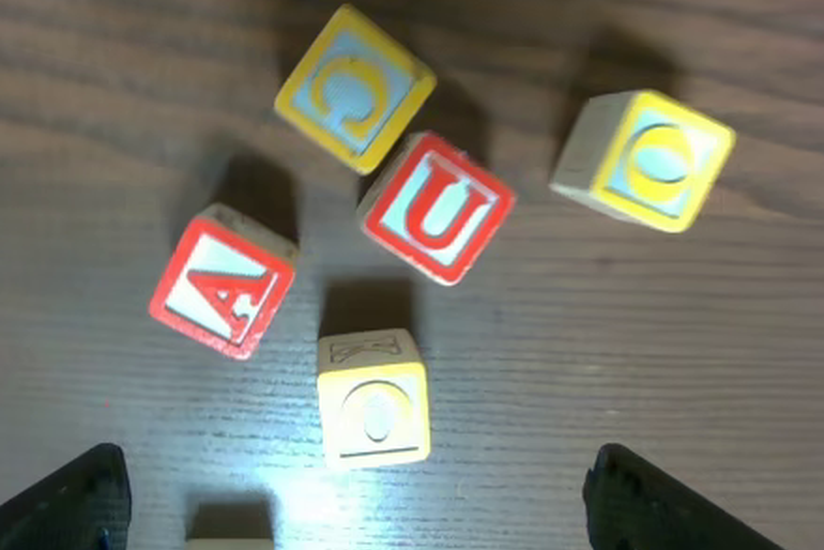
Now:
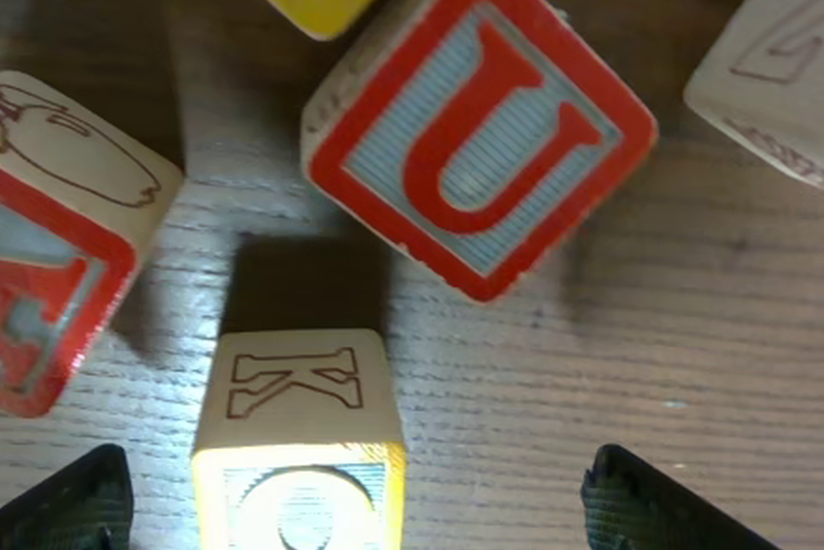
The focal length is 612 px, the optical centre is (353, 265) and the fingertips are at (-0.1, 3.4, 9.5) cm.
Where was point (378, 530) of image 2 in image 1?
[416, 422]
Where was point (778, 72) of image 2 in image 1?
[578, 166]
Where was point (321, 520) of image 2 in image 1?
[385, 417]
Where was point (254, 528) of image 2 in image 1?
[350, 423]
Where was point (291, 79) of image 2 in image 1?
[350, 195]
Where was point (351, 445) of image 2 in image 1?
[396, 367]
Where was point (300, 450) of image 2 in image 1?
[371, 371]
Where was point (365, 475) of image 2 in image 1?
[405, 386]
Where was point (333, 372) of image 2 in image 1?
[384, 344]
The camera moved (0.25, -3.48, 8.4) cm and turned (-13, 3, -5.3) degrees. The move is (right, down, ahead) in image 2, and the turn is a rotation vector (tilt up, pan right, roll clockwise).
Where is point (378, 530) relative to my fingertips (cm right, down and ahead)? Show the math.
Match in image 1: (416, 422)
Lens distortion: small
Corrected for the turn = (416, 422) rotated by (13, -3, 5.3) degrees = (374, 283)
Shift in y = 283 - 530 = -247 px
Pixels from centre = 283 - 265 = 18 px
Depth = (focal length * move down - pixels from centre * move ahead) / shift = (612 * (-3.48) - 18 * 8.4) / (-247) = (-2129.76 - 151.2) / (-247) = -2280.96 / (-247) = 9.2 cm
Right of the camera = (x - centre x) * depth / focal length = (378 - 353) * 9.2 / 612 = 0.4 cm
Down from the camera = (y - centre y) * depth / focal length = (530 - 265) * 9.2 / 612 = 4.0 cm
Offset = (right, down, depth) - fingertips = (0.4, 4.0, 9.2) - (-0.1, 3.4, 9.5) = (0.5, 0.6, -0.3) cm
Between the fingers? yes
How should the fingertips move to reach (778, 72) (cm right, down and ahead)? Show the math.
Match in image 1: (578, 166)
Lens distortion: small
Corrected for the turn = (578, 166) rotated by (13, -3, 5.3) degrees = (570, 40)
Shift in x = 570 - 778 = -208 px
Pixels from centre = 570 - 353 = 217 px
Depth = (focal length * move right - pixels from centre * move ahead) / shift = (612 * 0.25 - 217 * 8.4) / (-208) = (153 - 1822.8) / (-208) = -1669.8 / (-208) = 8.0 cm
Right of the camera = (x - centre x) * depth / focal length = (778 - 353) * 8.0 / 612 = 5.6 cm
Down from the camera = (y - centre y) * depth / focal length = (72 - 265) * 8.0 / 612 = -2.5 cm
Offset = (right, down, depth) - fingertips = (5.6, -2.5, 8.0) - (-0.1, 3.4, 9.5) = (5.7, -5.9, -1.5) cm
Between the fingers? no
